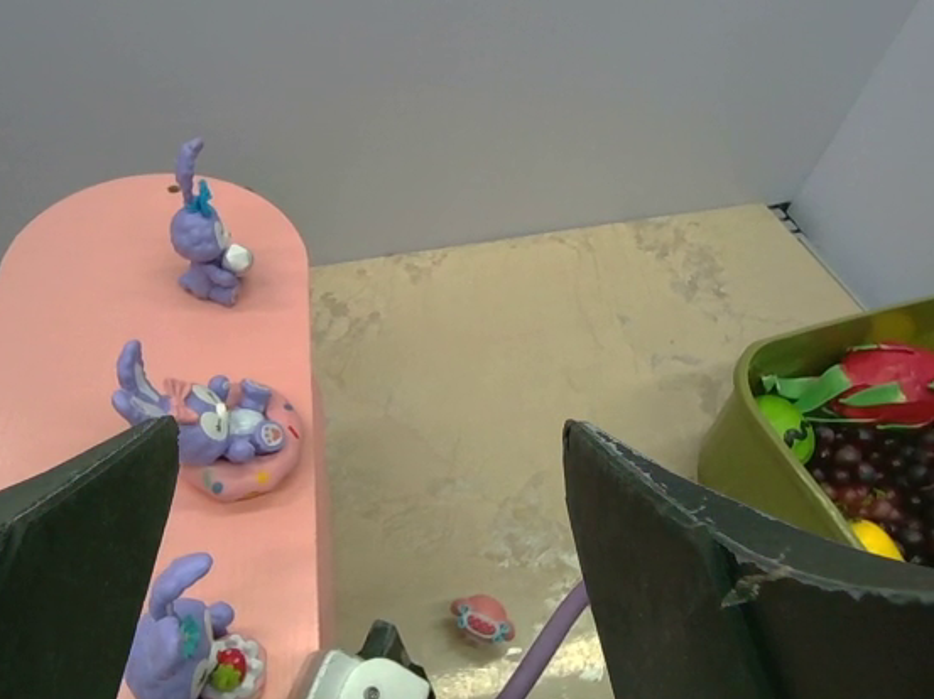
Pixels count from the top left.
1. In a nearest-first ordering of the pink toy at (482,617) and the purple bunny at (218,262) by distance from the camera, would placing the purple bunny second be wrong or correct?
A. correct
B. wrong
B
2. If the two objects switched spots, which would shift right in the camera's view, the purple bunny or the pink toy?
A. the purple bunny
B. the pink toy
A
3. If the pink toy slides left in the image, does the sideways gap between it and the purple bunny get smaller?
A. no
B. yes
B
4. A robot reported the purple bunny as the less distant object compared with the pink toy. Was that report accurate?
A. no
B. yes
B
